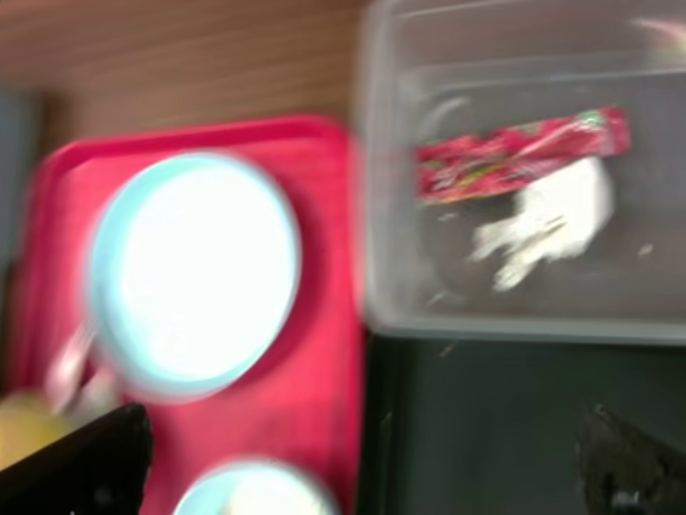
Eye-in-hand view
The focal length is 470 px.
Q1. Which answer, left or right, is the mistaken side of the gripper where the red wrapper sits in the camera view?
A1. left

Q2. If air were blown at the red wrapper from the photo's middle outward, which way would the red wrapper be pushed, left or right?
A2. right

